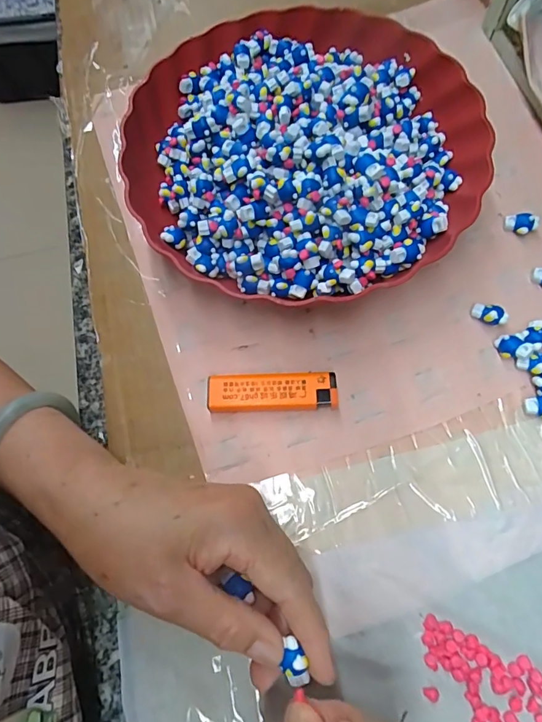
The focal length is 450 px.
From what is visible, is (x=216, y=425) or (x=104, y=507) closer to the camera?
(x=104, y=507)

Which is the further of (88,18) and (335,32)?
(88,18)

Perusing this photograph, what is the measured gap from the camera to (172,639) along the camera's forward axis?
0.805ft

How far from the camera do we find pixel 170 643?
245 millimetres

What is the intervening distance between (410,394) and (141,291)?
0.199 m

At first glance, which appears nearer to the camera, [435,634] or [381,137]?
[435,634]

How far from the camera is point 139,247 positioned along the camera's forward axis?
33.5cm

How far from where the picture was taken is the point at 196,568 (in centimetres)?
19.6

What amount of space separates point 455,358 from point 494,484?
0.267 ft

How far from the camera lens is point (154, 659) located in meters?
0.242

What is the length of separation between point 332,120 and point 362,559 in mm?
287

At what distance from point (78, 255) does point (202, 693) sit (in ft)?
0.984

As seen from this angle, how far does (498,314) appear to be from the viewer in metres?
0.291

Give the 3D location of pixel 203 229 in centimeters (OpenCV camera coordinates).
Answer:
(-4.5, -8.8, 29.9)

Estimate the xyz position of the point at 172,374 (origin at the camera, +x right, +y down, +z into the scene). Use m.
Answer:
(-0.066, 0.009, 0.299)

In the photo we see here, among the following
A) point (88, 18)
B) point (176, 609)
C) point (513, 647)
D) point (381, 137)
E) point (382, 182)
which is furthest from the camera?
point (88, 18)

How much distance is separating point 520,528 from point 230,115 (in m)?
0.325

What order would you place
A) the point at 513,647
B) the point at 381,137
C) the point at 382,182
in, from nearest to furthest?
the point at 513,647 → the point at 382,182 → the point at 381,137

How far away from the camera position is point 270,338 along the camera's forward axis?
11.96 inches

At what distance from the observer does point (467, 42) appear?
1.282ft

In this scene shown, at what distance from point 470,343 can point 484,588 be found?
0.147 m

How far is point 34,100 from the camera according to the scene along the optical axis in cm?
152.7

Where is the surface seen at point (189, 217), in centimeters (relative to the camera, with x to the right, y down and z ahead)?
(-5.4, -9.6, 29.7)
